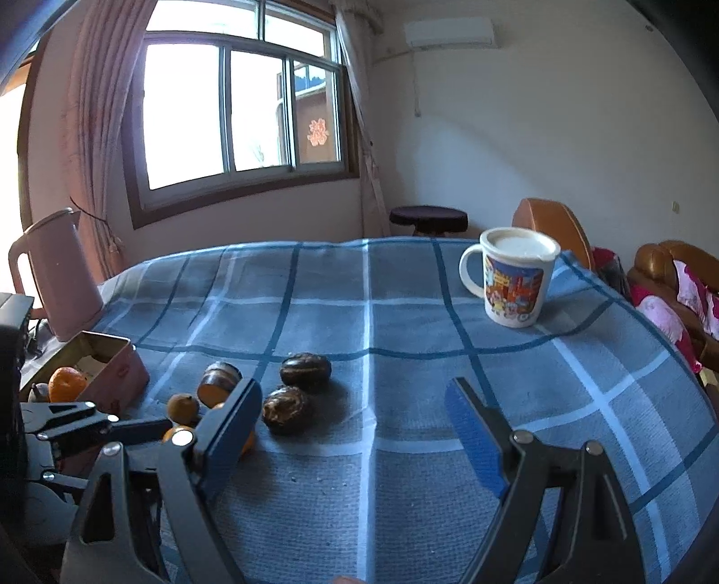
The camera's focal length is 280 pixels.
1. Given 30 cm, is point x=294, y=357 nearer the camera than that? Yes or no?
Yes.
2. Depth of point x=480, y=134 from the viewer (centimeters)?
177.9 cm.
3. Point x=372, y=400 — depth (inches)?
7.8 in.
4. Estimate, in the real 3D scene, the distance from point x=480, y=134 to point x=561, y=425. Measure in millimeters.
2423 mm.
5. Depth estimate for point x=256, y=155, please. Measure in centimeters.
149.2 cm.
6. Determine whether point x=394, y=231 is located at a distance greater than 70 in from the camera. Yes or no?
Yes.
